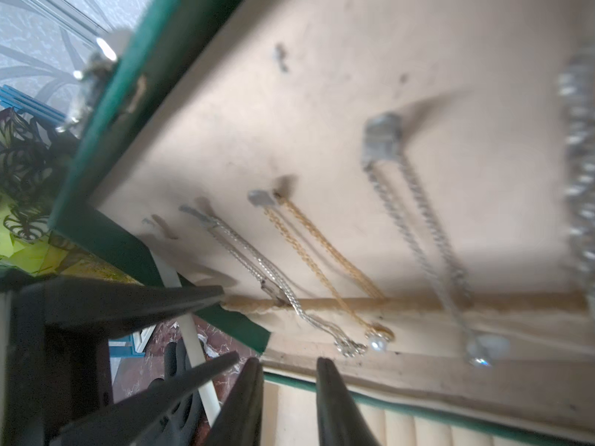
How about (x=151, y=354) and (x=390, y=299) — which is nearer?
(x=390, y=299)

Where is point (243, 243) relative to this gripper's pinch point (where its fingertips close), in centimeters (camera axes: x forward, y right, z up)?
(2.4, -2.3, 4.2)

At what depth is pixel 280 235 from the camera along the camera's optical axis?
0.353ft

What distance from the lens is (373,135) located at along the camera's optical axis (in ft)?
0.205

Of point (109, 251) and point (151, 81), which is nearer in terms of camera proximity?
point (151, 81)

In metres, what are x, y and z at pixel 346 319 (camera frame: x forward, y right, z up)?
(0.139, 0.027, -0.049)

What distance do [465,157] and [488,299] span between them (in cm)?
6.2

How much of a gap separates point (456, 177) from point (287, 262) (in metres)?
0.080

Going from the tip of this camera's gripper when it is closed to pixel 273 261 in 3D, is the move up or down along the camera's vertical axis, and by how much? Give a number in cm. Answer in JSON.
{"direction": "up", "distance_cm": 3.3}

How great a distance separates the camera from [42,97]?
0.489 m

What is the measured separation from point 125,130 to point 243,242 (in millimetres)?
62

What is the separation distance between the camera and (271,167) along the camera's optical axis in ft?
0.265

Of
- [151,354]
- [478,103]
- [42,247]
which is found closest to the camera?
[478,103]

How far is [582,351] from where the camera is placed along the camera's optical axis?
0.090 metres

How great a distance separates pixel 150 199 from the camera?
0.373ft

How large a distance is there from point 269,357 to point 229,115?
183 millimetres

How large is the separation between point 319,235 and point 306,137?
0.040 meters

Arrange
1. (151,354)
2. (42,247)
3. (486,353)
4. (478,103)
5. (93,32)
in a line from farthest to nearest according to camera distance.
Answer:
(93,32) → (151,354) → (42,247) → (486,353) → (478,103)

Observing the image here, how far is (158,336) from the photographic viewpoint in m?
0.439

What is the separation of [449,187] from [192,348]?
0.161m

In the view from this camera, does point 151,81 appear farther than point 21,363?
No

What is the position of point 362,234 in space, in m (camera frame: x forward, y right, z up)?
(0.092, 0.023, -0.004)

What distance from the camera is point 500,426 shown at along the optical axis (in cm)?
10.9

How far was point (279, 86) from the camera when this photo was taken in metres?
0.061

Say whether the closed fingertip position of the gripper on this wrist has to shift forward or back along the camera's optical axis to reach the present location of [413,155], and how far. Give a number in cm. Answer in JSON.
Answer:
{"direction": "back", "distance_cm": 3.2}

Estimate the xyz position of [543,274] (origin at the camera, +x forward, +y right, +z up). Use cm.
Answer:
(7.8, 7.4, -1.4)

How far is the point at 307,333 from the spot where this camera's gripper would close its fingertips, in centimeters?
8.3
